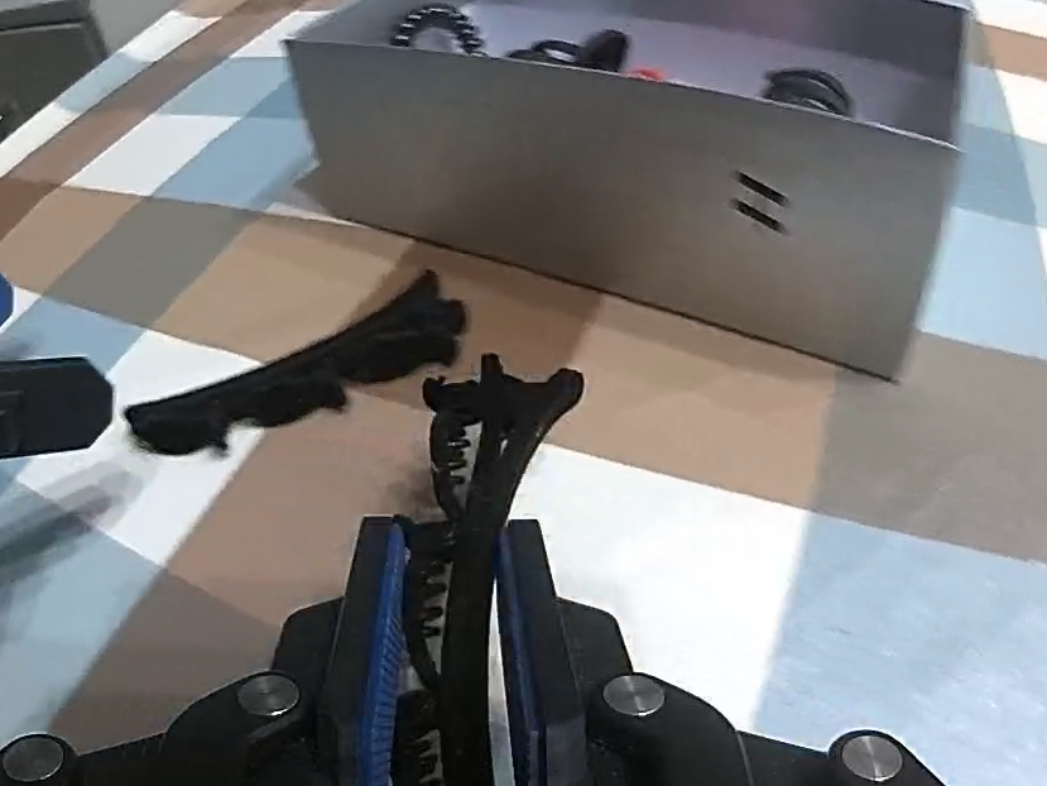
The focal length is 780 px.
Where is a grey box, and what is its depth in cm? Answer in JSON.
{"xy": [622, 210], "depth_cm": 18.3}
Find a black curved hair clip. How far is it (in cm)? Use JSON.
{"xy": [483, 513], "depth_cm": 12.1}
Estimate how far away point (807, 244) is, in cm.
15.7
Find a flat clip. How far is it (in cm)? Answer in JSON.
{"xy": [306, 393], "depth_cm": 19.0}
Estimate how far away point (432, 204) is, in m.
0.222
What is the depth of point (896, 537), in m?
0.138
